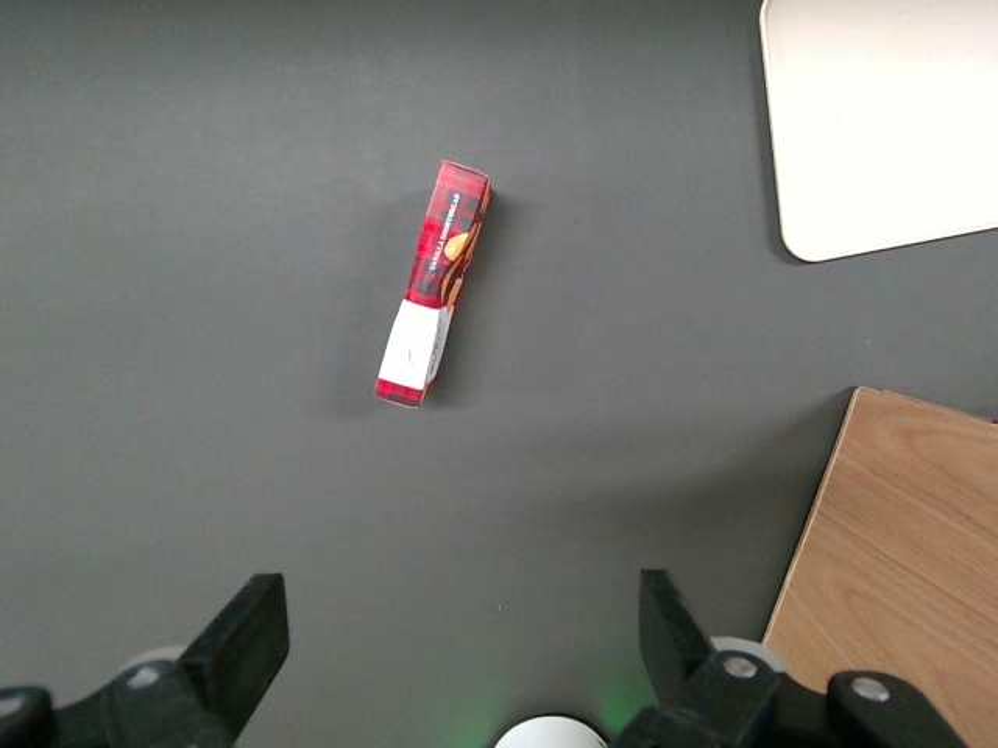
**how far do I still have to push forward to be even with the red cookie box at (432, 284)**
36.6 cm

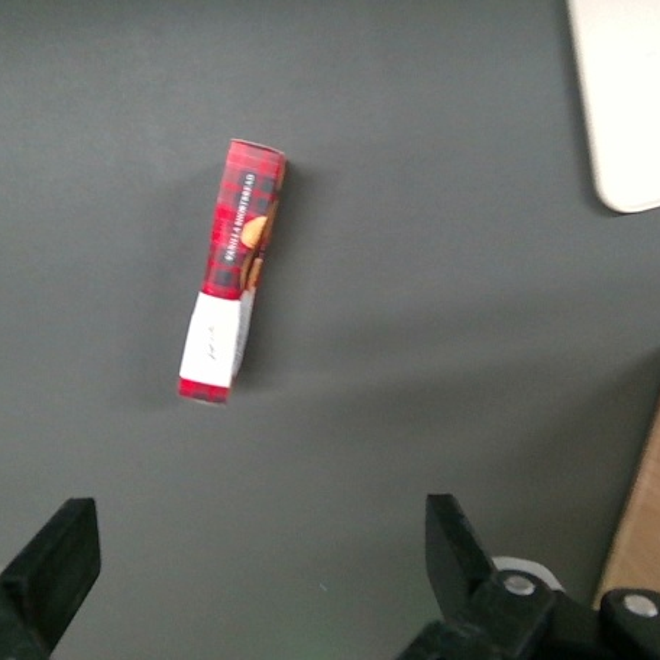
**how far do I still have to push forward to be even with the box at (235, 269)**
28.2 cm

